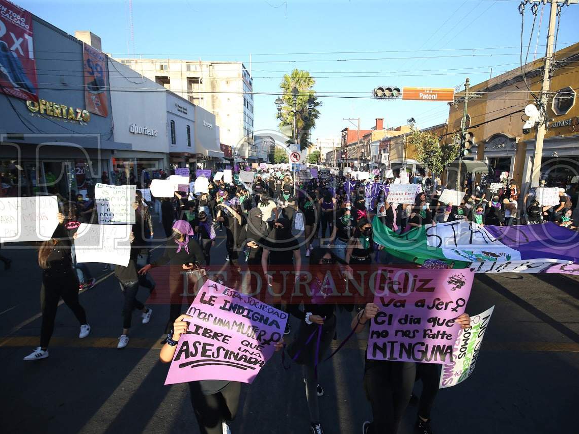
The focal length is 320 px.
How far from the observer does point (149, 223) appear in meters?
7.60

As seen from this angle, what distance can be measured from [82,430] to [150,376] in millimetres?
847

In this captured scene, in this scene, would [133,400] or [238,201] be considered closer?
[133,400]

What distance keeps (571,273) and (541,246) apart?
2.78 feet

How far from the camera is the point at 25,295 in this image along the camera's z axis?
21.0ft

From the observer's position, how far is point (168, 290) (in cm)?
614

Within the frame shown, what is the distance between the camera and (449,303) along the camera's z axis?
273cm

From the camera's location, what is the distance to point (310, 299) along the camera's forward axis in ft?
10.3

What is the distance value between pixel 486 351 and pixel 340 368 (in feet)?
6.90

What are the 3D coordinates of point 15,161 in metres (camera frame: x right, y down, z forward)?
(-11.94, -2.42, 14.26)

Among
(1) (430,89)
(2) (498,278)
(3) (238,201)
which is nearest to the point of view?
(2) (498,278)

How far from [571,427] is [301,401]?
2.69 meters

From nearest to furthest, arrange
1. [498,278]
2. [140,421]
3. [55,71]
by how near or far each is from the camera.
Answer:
1. [140,421]
2. [498,278]
3. [55,71]

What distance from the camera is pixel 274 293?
5106mm

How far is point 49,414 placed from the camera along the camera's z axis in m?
3.38

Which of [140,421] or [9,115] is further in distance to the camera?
[9,115]

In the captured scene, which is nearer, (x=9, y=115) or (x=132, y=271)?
(x=132, y=271)

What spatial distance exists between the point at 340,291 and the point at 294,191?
11030 mm

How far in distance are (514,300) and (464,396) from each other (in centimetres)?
349

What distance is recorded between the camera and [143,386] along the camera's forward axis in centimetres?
376

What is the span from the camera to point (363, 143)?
69.8 metres

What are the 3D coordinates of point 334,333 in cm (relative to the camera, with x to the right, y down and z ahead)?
(49, 123, 334)

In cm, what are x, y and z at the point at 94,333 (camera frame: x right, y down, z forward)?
(-299, 178, 498)
